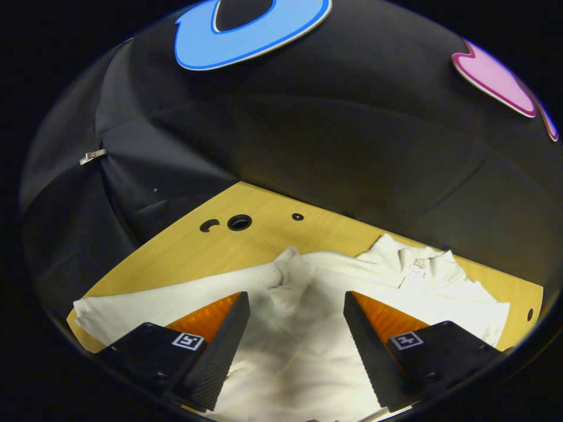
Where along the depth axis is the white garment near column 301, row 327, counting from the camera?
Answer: Around 19.3 cm
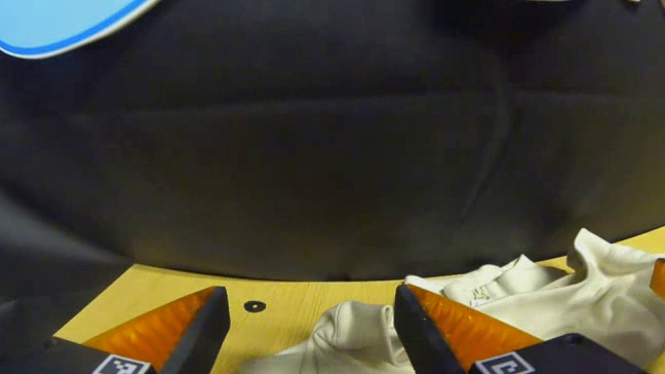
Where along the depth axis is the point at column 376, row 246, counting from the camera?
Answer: Around 30.4 cm
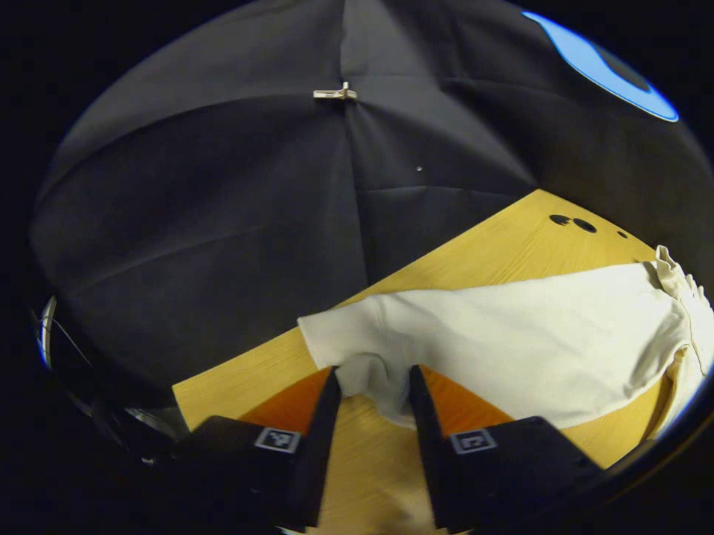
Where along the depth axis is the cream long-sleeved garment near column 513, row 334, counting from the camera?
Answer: Around 15.0 cm
